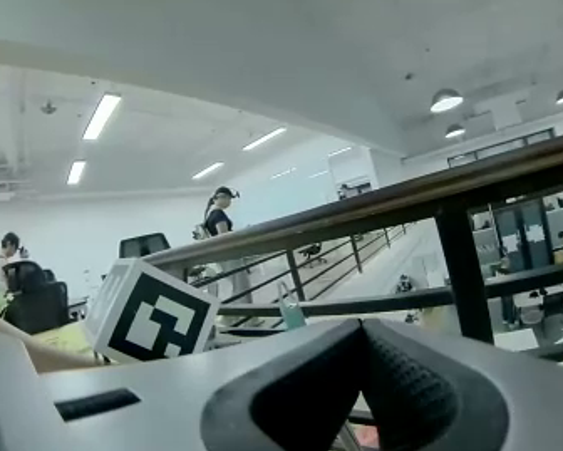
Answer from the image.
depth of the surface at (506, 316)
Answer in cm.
I'd say 383.0 centimetres.
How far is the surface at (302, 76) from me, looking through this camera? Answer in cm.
Around 273.1 centimetres.
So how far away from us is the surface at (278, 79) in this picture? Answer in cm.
250.7 centimetres.
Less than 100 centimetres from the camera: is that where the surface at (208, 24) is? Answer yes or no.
no
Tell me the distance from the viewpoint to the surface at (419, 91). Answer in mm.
I'd estimate 3982 millimetres.
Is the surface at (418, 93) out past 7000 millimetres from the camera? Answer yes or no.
no
